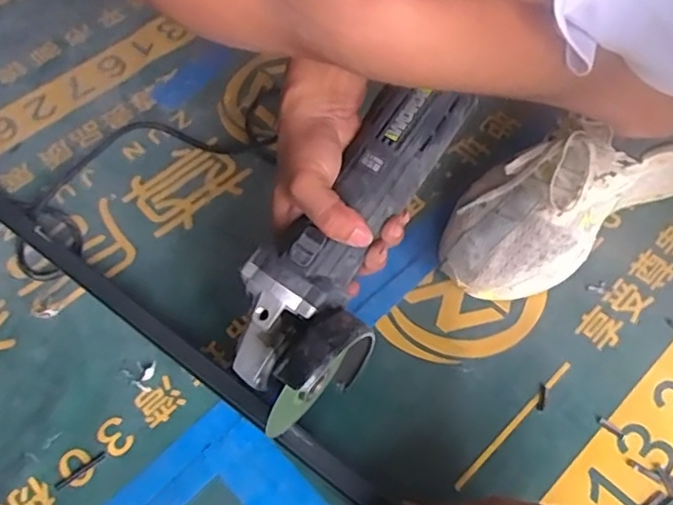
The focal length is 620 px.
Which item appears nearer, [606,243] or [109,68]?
[606,243]

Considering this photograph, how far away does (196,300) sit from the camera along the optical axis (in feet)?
1.867

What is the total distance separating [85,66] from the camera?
75.8cm

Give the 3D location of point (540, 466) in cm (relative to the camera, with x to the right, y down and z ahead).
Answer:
(15.1, 15.8, 45.4)

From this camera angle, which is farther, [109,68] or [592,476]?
[109,68]

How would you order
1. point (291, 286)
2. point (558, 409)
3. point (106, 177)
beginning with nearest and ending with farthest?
1. point (291, 286)
2. point (558, 409)
3. point (106, 177)

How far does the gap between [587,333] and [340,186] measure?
243 mm

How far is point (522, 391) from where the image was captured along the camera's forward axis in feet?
1.599

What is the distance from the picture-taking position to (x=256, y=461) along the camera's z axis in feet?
1.581

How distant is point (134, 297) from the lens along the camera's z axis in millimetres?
576

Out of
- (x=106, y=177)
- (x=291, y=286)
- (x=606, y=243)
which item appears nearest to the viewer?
(x=291, y=286)

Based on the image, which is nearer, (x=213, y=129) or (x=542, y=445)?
(x=542, y=445)

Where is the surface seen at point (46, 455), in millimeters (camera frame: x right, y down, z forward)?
(-227, 160, 503)

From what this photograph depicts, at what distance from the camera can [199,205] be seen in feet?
2.068

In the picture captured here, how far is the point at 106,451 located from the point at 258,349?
0.175m

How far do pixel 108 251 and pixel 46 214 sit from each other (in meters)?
0.078

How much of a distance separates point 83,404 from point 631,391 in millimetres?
441

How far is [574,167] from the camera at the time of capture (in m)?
0.488

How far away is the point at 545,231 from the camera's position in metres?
0.504

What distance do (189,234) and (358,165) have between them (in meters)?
0.231

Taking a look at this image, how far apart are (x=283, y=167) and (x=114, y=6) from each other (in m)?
0.501

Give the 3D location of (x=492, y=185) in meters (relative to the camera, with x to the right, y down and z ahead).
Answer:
(0.136, -0.058, 0.535)

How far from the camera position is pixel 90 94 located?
0.735 metres
